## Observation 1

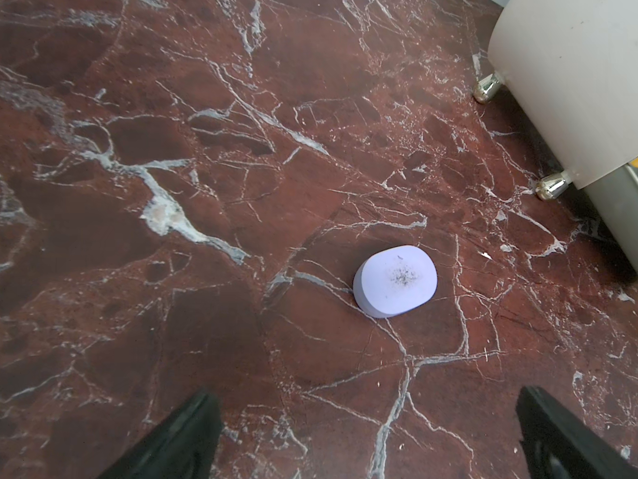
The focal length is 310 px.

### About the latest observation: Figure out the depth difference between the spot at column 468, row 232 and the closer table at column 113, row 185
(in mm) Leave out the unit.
53

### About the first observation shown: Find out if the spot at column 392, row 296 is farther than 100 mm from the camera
yes

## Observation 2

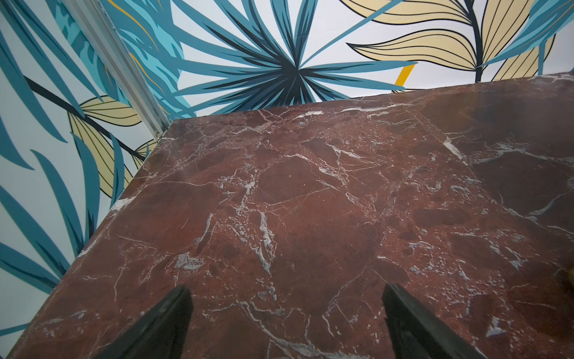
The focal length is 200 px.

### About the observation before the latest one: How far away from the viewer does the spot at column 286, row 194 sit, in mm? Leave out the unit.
238

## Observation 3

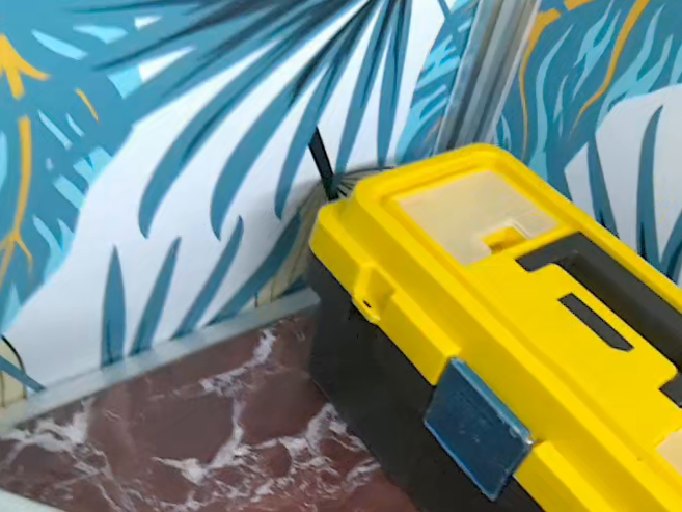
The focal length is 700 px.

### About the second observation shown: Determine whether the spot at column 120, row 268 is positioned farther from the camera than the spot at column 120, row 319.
yes

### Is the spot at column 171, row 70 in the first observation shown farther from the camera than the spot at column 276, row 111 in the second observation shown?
no

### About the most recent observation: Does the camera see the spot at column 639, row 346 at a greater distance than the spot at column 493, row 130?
no

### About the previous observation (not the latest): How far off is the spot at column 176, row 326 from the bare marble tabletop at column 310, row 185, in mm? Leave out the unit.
195

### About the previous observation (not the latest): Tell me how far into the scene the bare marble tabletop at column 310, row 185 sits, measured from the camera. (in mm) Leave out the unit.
257

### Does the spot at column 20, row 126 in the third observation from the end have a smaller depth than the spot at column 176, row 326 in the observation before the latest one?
no

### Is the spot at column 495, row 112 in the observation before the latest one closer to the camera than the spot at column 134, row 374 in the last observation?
yes

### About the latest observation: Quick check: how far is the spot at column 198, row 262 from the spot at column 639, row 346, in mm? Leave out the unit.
340

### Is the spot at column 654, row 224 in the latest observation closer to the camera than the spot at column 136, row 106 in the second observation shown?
no

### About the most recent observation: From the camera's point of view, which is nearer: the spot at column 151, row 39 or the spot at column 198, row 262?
spot at column 151, row 39

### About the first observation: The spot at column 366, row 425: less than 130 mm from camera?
no

